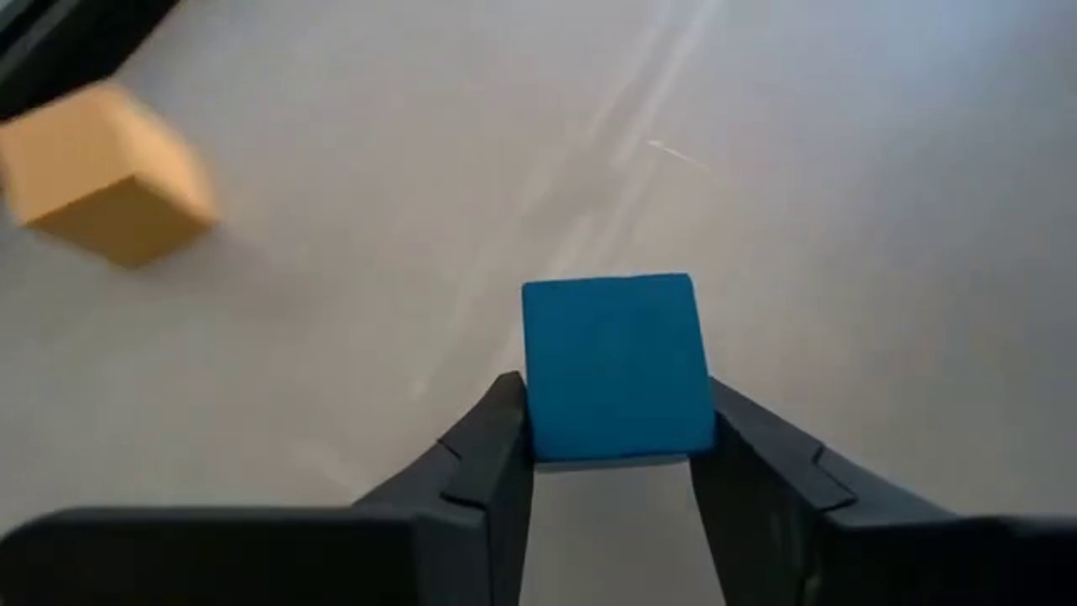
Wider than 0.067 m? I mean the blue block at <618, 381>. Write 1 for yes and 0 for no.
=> 0
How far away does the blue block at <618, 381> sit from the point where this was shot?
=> approx. 0.091 m
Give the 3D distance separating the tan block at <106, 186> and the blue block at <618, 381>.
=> approx. 0.130 m
